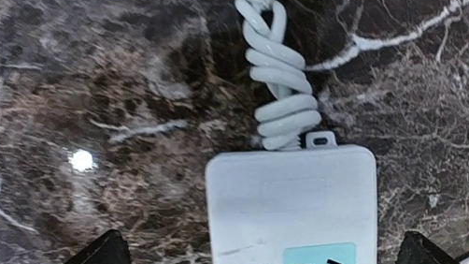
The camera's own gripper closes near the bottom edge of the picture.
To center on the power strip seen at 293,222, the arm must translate right.
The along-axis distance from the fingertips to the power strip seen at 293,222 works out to 0.04 m.
